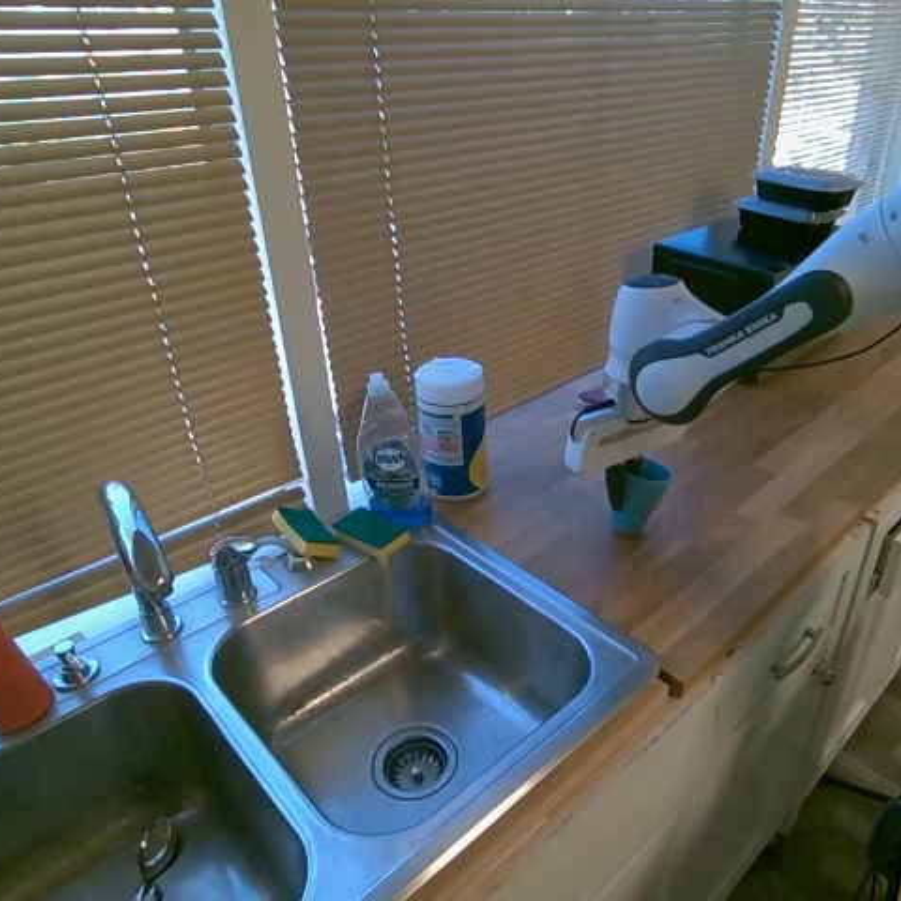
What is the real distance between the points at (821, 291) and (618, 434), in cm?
34.7
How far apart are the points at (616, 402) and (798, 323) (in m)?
0.284
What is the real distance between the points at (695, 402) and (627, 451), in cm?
21.8
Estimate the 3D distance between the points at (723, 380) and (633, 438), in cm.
24.0
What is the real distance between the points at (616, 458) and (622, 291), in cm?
22.7
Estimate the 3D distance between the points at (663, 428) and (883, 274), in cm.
39.0
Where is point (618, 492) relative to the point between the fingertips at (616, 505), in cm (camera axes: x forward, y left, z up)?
-3.3, 0.2, 2.1
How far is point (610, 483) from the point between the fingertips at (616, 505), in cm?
4.7
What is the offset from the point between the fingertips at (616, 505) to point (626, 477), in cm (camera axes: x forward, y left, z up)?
-3.9, -0.8, 4.3
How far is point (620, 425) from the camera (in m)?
0.990
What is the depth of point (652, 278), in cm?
92.3
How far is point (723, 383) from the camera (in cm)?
79.8
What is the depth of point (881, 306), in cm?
72.7
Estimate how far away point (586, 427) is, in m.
0.966
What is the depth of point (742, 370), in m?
0.781
